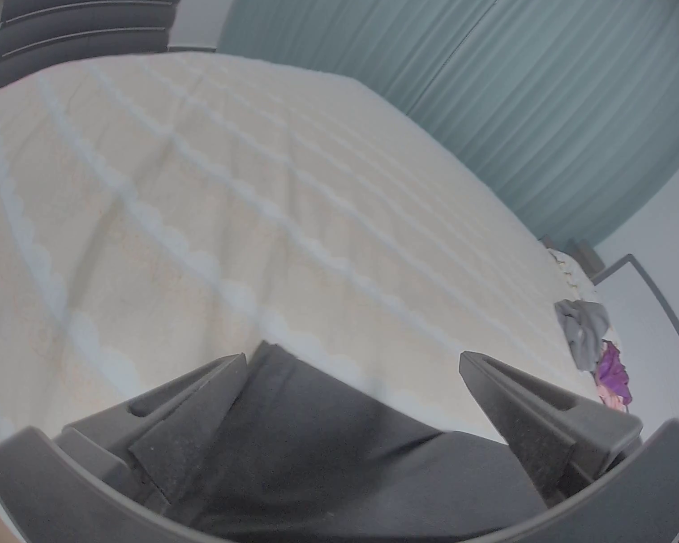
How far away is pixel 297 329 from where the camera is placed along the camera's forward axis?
15.1 cm

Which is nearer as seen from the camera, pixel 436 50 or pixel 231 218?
pixel 231 218

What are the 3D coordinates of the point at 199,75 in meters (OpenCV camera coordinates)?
(-0.232, -0.304, 0.260)

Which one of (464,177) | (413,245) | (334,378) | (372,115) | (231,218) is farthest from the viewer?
(464,177)

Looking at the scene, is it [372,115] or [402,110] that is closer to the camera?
[372,115]

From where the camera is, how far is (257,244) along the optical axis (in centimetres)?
16.8

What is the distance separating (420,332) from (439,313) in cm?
4.3

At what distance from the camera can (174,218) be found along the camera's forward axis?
0.143 meters

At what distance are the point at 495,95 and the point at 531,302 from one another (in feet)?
4.042

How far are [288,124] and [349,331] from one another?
300 mm

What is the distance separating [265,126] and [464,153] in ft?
4.495

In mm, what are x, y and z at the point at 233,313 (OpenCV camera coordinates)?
(-65, 26, 135)

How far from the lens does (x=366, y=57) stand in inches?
40.96

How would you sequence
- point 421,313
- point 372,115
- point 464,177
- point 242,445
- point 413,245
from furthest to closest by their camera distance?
1. point 464,177
2. point 372,115
3. point 413,245
4. point 421,313
5. point 242,445

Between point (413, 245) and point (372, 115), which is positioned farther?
point (372, 115)

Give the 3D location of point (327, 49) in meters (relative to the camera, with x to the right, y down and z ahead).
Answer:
(-0.102, -1.399, 1.085)

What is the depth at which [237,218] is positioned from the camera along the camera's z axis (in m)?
0.170

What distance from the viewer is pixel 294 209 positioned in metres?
0.208

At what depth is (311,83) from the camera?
503 mm

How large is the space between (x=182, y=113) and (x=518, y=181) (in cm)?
167.9

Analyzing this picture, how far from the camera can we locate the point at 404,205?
32.7 centimetres

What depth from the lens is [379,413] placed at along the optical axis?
0.459 ft

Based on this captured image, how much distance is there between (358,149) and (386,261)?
0.772ft
